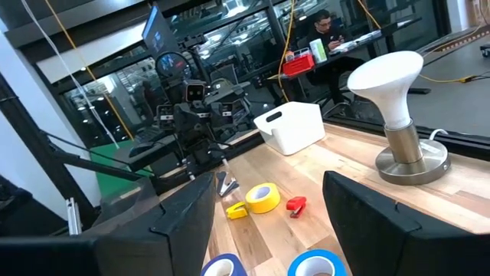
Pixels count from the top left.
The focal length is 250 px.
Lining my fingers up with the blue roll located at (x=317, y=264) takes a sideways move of 65 mm right.
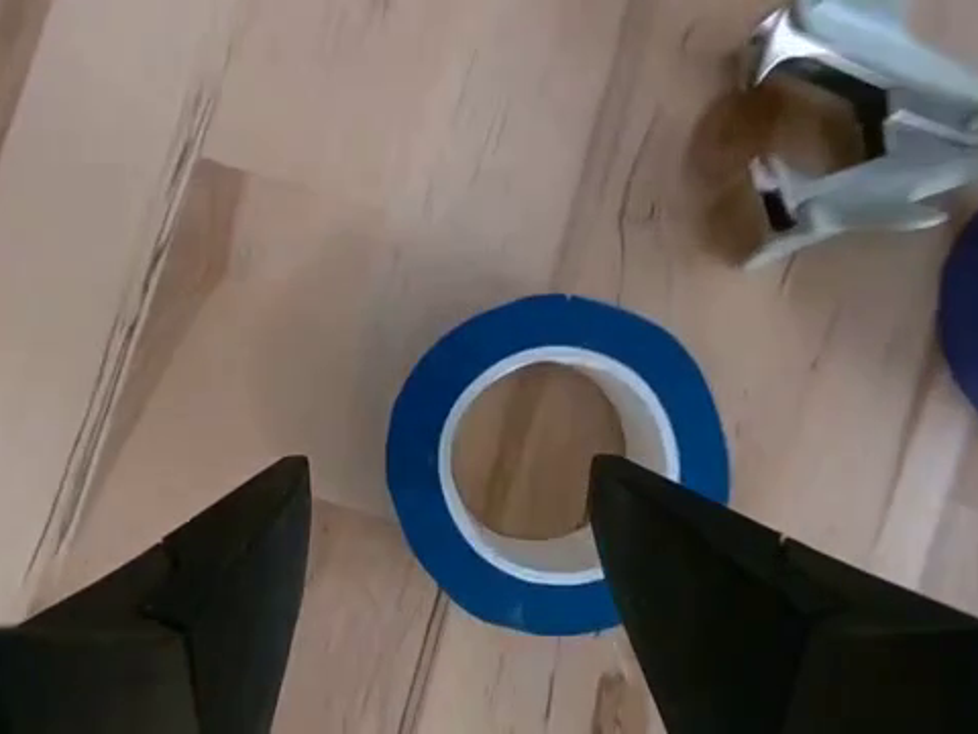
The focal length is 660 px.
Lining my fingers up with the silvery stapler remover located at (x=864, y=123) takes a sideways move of 82 mm right.
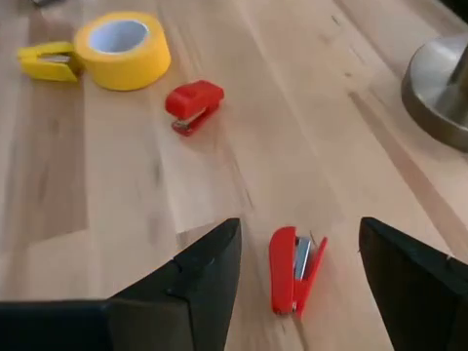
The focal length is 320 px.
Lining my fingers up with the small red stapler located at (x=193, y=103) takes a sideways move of 61 mm left.
